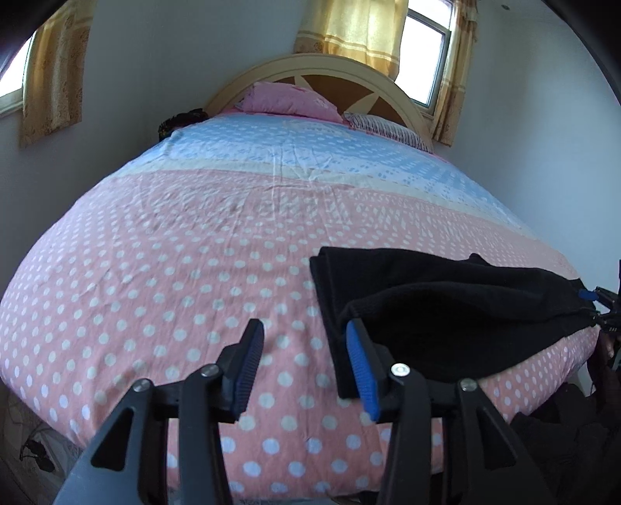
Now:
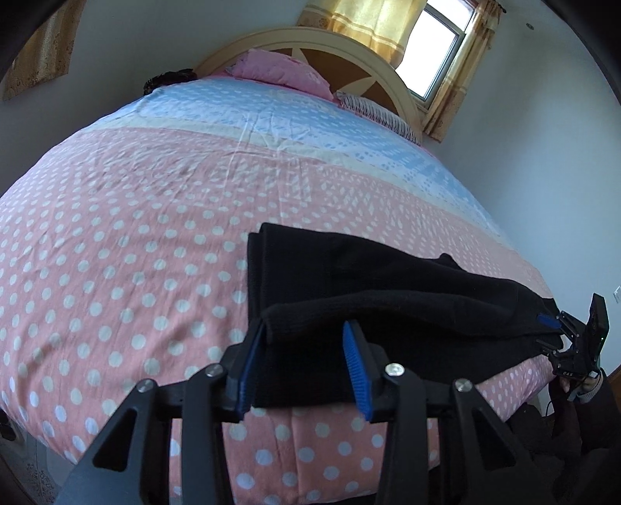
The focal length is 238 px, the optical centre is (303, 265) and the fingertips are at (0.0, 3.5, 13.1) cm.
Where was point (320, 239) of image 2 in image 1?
[371, 255]
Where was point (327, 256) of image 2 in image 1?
[380, 269]
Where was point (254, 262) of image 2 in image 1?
[322, 281]
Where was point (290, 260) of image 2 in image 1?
[352, 276]
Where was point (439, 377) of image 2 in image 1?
[481, 360]
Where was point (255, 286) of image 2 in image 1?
[327, 301]
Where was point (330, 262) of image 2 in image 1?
[384, 273]
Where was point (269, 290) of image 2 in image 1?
[340, 301]
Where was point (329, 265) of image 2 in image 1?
[383, 276]
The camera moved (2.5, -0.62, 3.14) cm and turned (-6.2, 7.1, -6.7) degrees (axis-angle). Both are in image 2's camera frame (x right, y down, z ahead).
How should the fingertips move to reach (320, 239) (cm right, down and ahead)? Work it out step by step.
Match in image 1: (371, 255)
Lens distortion: too large to triangulate
Depth by eye ≈ 18.5 cm
Right of the camera = (x − centre x) × depth ÷ focal length = (320 − 303) × 18.5 ÷ 238 = 1.3 cm
Down from the camera = (y − centre y) × depth ÷ focal length = (239 − 265) × 18.5 ÷ 238 = -2.0 cm
Offset = (right, down, depth) − fingertips = (1.3, -2.0, 18.5) − (0.0, 3.5, 13.1) = (1.3, -5.5, 5.4) cm
Between the fingers? no
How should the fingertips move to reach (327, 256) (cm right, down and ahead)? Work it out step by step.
Match in image 1: (380, 269)
Lens distortion: too large to triangulate
Depth by eye ≈ 17.9 cm
Right of the camera = (x − centre x) × depth ÷ focal length = (327 − 303) × 17.9 ÷ 238 = 1.8 cm
Down from the camera = (y − centre y) × depth ÷ focal length = (256 − 265) × 17.9 ÷ 238 = -0.7 cm
Offset = (right, down, depth) − fingertips = (1.8, -0.7, 17.9) − (0.0, 3.5, 13.1) = (1.8, -4.2, 4.8) cm
Between the fingers? no
